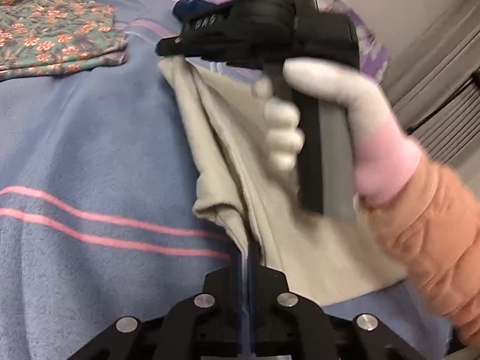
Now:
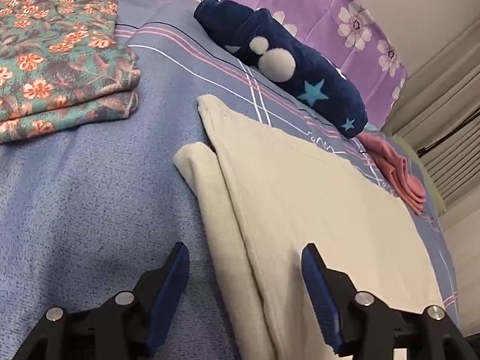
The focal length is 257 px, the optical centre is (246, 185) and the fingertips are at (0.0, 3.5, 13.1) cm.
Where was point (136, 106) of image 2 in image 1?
[125, 60]
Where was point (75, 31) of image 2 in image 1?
[88, 24]
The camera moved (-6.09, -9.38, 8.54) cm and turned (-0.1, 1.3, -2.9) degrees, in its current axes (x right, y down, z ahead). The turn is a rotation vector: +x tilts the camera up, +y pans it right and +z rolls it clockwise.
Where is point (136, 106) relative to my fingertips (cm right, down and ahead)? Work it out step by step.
Match in image 1: (125, 60)
Lens distortion: too large to triangulate
Depth by eye ≈ 14.0 cm
Right of the camera ≈ -6.7 cm
Down from the camera ≈ -4.8 cm
Offset = (right, down, depth) - fingertips = (-6.7, -4.8, 14.0) - (0.0, 3.5, 13.1) = (-6.7, -8.3, 0.9) cm
If I closed now, would that point be between the fingertips? no
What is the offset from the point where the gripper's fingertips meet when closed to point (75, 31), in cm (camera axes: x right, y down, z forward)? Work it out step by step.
Match in image 1: (88, 24)
Lens distortion: too large to triangulate
Depth by eye ≈ 13.6 cm
Right of the camera ≈ -13.1 cm
Down from the camera ≈ -11.8 cm
Offset = (right, down, depth) - fingertips = (-13.1, -11.8, 13.6) - (0.0, 3.5, 13.1) = (-13.1, -15.3, 0.5) cm
If I closed now, would that point be between the fingertips? no
